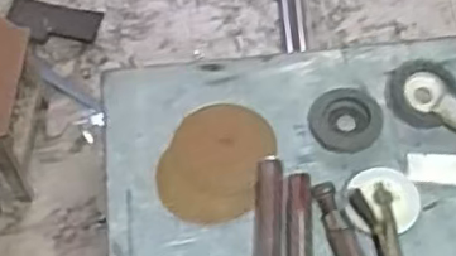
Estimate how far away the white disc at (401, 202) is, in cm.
63.1
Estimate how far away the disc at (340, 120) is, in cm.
67.0
